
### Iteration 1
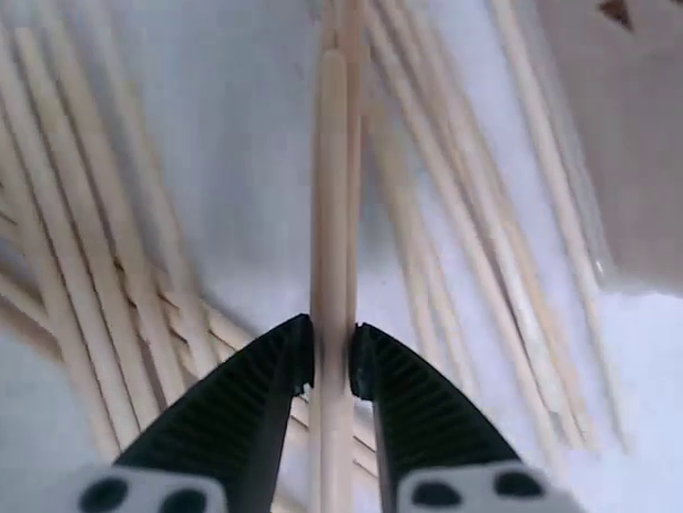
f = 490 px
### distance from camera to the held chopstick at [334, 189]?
Roughly 127 mm from the viewpoint.

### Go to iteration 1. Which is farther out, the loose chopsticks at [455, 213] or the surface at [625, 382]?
The surface at [625, 382], it's more distant.


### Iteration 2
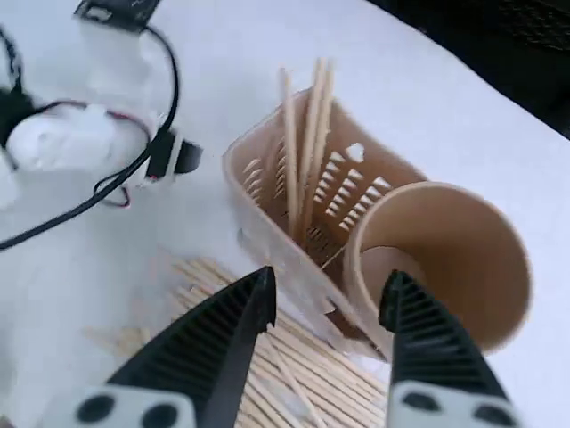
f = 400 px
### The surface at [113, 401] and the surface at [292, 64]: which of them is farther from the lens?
It would be the surface at [292, 64].

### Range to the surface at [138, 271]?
Its depth is about 331 mm.


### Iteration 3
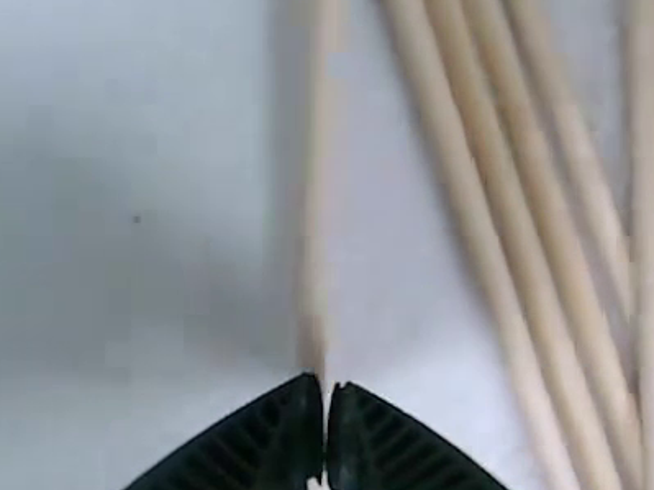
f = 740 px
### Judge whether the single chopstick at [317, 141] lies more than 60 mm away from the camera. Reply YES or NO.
YES


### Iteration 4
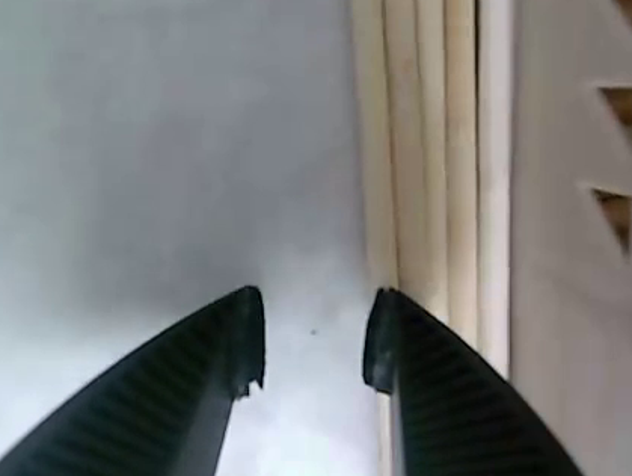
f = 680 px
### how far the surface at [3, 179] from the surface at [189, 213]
They're about 34 mm apart.

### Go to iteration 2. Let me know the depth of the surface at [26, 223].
Roughly 338 mm.

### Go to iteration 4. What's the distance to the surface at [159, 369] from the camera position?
Estimated at 107 mm.


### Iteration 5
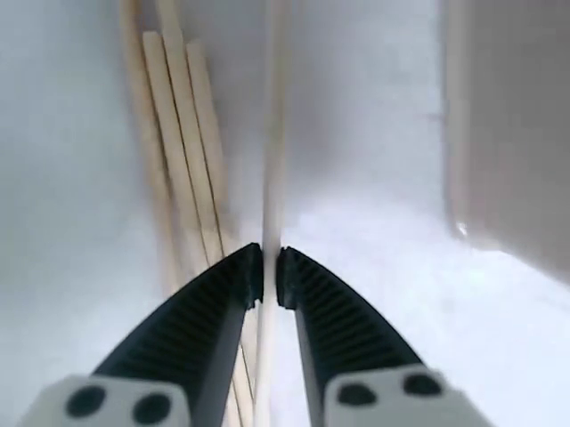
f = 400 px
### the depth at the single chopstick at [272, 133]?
The single chopstick at [272, 133] sits about 157 mm away.

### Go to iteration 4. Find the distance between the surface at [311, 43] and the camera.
Close to 132 mm.

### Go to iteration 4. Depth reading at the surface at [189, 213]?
Close to 132 mm.

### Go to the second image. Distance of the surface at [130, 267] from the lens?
I'd say 332 mm.

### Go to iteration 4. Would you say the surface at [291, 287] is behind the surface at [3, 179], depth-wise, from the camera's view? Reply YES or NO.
YES

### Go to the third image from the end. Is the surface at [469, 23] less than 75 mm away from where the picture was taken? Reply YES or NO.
NO

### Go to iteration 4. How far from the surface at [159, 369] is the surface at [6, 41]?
Close to 61 mm.

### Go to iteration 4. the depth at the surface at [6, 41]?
114 mm.

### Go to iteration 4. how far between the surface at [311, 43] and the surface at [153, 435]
Around 78 mm, point to point.

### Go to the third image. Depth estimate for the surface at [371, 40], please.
It's roughly 126 mm from the lens.

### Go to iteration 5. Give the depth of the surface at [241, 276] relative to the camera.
Close to 123 mm.

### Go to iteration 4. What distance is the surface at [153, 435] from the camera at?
Around 95 mm.

